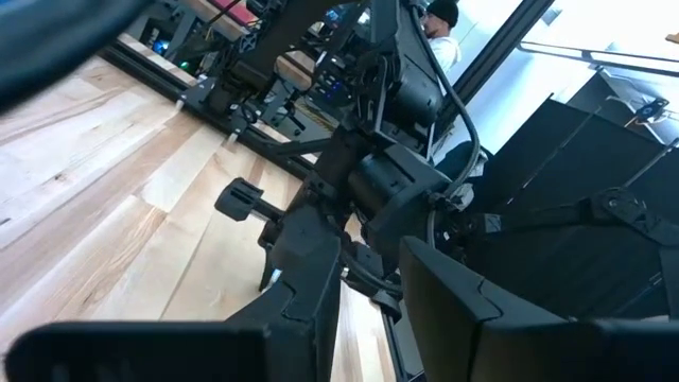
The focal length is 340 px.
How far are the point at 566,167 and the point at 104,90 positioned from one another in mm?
2560

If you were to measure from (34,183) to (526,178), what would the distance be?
2724 mm

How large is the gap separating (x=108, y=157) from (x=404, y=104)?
0.345 metres

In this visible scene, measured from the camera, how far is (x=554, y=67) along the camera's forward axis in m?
3.601

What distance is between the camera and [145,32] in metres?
2.206

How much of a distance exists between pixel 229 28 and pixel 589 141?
2.314 m

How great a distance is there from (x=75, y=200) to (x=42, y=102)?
0.170 metres

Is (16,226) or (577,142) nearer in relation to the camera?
(16,226)

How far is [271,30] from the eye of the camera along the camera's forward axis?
536 millimetres

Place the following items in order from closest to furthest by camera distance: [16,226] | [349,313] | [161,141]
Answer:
1. [16,226]
2. [349,313]
3. [161,141]

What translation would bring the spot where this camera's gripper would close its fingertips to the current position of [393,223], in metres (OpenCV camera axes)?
(0.028, 0.002, 0.144)

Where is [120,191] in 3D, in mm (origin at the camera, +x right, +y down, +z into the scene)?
(-241, -3, 371)

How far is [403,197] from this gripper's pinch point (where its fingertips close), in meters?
0.147

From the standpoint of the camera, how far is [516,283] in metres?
2.218

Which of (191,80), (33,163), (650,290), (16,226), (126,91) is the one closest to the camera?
(16,226)

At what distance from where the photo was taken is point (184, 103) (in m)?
0.610

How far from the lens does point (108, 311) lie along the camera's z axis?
26.5 cm

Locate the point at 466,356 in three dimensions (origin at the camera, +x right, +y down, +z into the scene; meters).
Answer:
(0.023, 0.030, 0.064)

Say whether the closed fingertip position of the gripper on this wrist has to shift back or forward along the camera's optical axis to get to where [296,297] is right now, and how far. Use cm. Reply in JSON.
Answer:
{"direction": "back", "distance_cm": 4.3}

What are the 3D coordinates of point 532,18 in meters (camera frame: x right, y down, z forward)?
(0.328, -0.303, 0.587)

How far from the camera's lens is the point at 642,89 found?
11.202 ft

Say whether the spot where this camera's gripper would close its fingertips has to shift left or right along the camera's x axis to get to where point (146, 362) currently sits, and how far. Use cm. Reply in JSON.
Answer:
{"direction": "left", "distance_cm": 3.1}

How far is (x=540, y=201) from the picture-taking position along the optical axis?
231.8cm

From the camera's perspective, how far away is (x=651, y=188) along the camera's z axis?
71.20 inches

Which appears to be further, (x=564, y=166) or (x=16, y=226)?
(x=564, y=166)

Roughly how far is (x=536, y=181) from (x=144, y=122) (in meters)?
2.529
